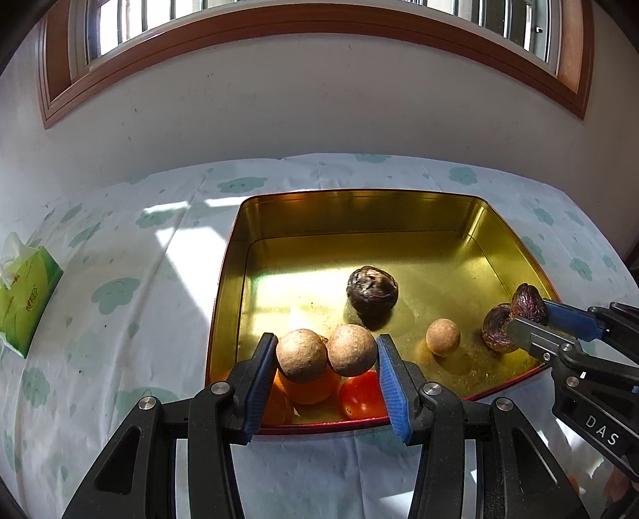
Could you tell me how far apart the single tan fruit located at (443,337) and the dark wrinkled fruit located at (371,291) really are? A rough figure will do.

about 6 cm

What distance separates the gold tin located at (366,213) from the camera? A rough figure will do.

about 23 cm

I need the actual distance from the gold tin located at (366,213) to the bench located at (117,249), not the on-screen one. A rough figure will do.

about 29 cm

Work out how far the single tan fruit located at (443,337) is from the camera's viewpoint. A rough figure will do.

about 15 cm

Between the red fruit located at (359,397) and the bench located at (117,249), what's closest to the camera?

the red fruit

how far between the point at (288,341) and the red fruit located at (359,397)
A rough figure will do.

about 5 cm

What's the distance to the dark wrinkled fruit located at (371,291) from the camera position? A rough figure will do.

about 17 cm

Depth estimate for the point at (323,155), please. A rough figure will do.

about 38 cm

